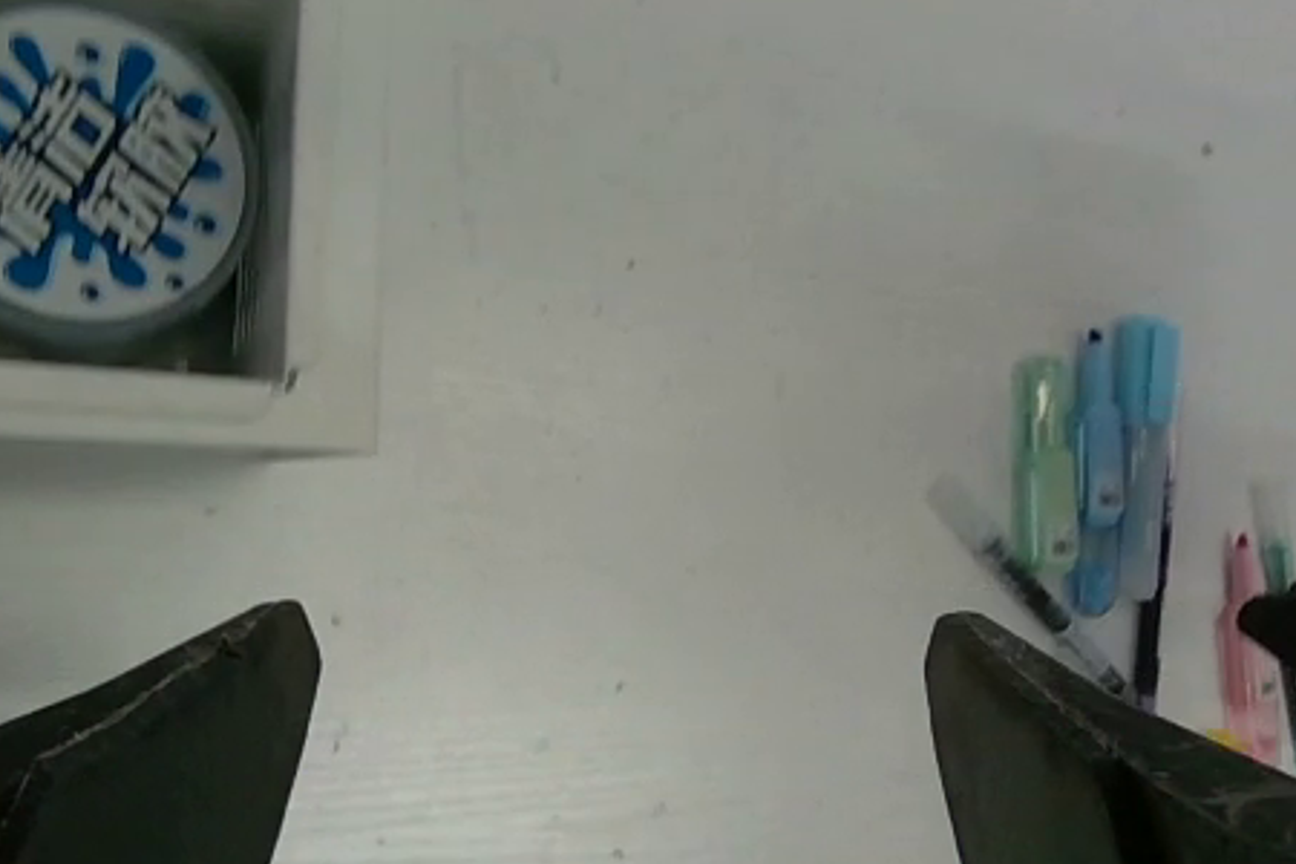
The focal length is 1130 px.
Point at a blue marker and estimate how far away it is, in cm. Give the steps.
Position in the image: (1095, 413)
Opposite edges: (1094, 615), (1104, 336)
Size in pixels = sqrt((1104 - 1094)^2 + (615 - 336)^2) = 279 px
True size ≈ 11.5 cm
Distance = focal length * true size / size in pixels = 1130 * 11.5 / 279 = 46.6 cm
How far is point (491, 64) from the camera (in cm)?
34.8
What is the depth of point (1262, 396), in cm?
52.1
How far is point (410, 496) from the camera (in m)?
0.340
